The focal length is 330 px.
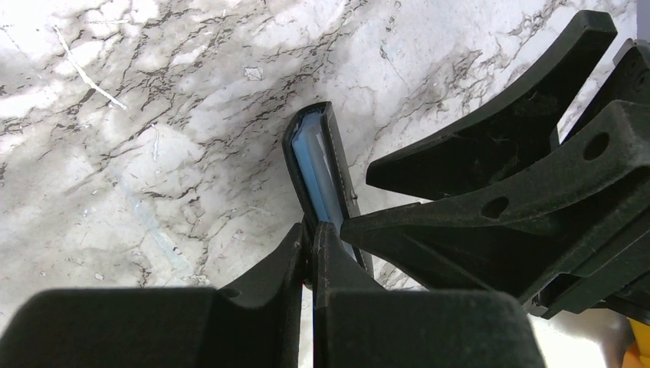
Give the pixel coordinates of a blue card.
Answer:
[314, 172]

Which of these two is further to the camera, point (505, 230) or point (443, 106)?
point (443, 106)

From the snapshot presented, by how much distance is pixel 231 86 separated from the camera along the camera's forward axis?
0.19 m

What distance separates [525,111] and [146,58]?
0.18m

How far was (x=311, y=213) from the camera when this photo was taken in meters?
0.16

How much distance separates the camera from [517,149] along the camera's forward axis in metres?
0.15

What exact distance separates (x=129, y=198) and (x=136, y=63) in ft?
0.23

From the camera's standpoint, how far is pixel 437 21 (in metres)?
0.26

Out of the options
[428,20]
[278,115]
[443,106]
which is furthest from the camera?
[443,106]

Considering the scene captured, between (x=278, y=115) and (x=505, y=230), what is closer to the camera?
(x=505, y=230)

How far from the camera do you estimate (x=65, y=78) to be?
0.509 ft

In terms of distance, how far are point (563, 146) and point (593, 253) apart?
0.03 meters

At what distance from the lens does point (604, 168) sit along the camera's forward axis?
0.08m

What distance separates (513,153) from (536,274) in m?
0.06

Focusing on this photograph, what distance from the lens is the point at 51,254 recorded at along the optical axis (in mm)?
166

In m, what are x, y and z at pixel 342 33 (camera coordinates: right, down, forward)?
(0.009, -0.104, 0.221)

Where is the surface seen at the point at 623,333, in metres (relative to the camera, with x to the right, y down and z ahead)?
(0.561, 0.275, 0.626)

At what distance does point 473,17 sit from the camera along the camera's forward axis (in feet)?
0.91
